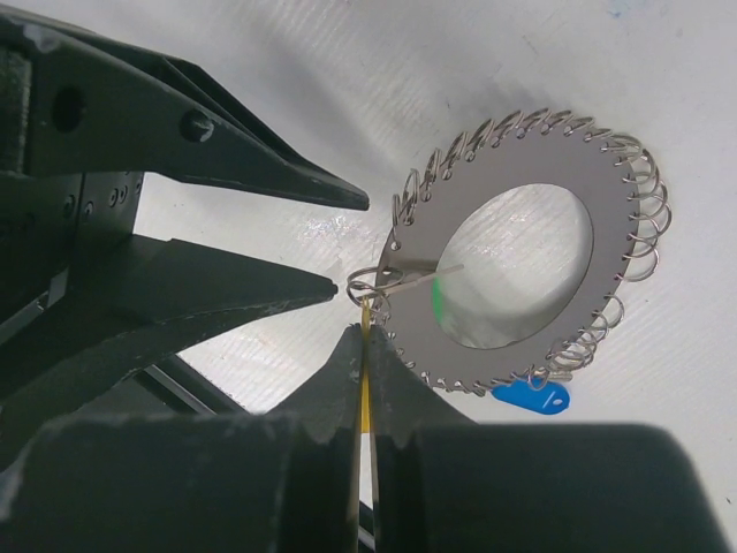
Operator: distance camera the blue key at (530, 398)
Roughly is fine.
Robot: About 11 inches from the camera.
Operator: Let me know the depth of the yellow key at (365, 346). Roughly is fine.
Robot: Looks like 5 inches.
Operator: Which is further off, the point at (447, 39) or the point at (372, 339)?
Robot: The point at (447, 39) sits farther back.
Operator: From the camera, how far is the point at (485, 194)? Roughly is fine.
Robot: Roughly 9 inches from the viewpoint.
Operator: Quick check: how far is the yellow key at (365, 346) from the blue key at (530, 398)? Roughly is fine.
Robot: Roughly 7 inches.
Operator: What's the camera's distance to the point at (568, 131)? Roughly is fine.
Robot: Looks like 9 inches.
